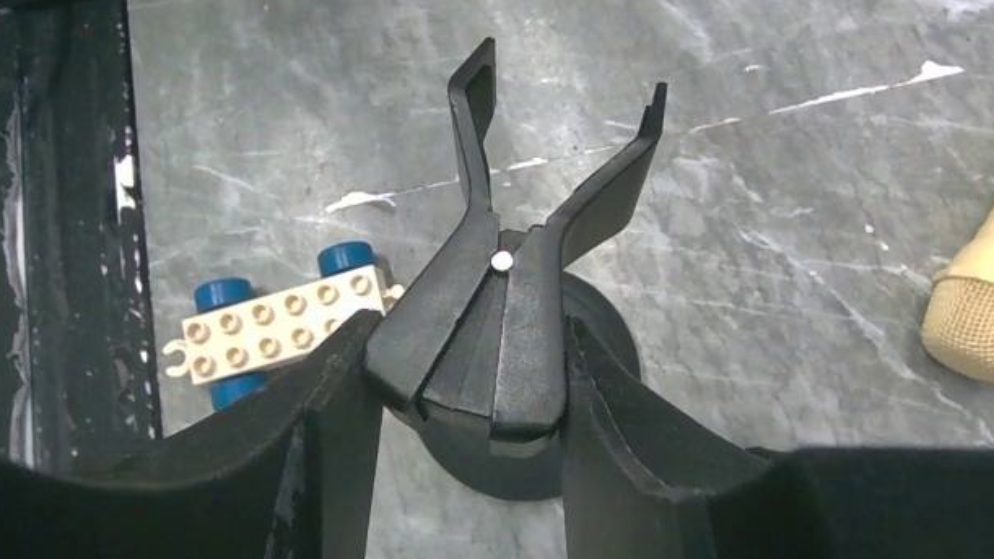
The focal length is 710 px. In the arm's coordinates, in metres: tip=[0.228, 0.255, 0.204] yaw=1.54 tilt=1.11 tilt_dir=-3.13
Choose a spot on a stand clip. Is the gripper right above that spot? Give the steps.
Stand clip: pixel (511, 303)
Going straight down, the gripper lands at: (470, 330)
Offset right in the picture: about 0.011 m
Offset up in the picture: about 0.002 m
Picture right, in the arm's axes = (cos(yaw), sin(yaw)) = (cos(1.54), sin(1.54)) = (0.031, 1.000)
Picture up, in the arm's axes = (-sin(yaw), cos(yaw)) = (-1.000, 0.031)
Move = offset right * picture right + offset up * picture up = 0.011 * (0.031, 1.000) + 0.002 * (-1.000, 0.031) = (-0.002, 0.011) m
New position = tip + move = (0.228, 0.255) + (-0.002, 0.011) = (0.226, 0.266) m
Length of the move = sqrt((-0.002)^2 + 0.011^2) = 0.011 m
Lined up (within 0.02 m)? 0.011 < 0.02, so yes
